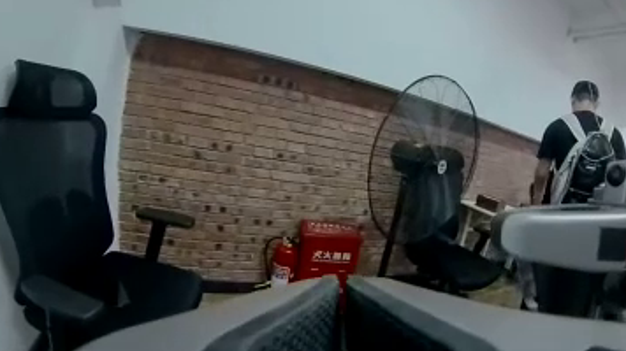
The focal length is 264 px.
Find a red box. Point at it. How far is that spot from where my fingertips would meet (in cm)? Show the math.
Where the fingertips would meet: pixel (353, 275), depth ≈ 11.0 cm
Red box: pixel (331, 253), depth ≈ 143.3 cm
Forward = object depth − fingertip depth = 143.3 − 11.0 = 132.3 cm
Right of the fingertips ≈ -3.0 cm
Down from the fingertips ≈ 50.5 cm
Straight-line distance = √(forward² + right² + down²) = √(132.3² + (-3.0)² + 50.5²) = 141.6 cm
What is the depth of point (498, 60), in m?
1.84
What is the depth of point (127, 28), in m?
0.98
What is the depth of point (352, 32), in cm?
138.4
